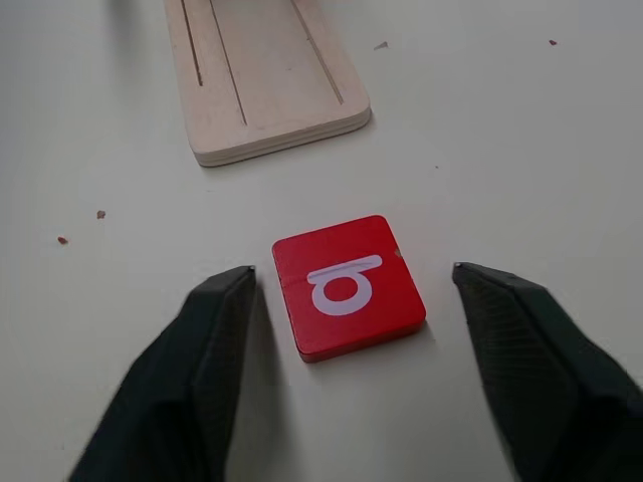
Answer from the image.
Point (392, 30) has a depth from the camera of 17 centimeters.
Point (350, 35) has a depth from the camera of 17 centimeters.
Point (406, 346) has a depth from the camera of 10 centimeters.
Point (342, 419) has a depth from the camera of 10 centimeters.
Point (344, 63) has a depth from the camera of 15 centimeters.
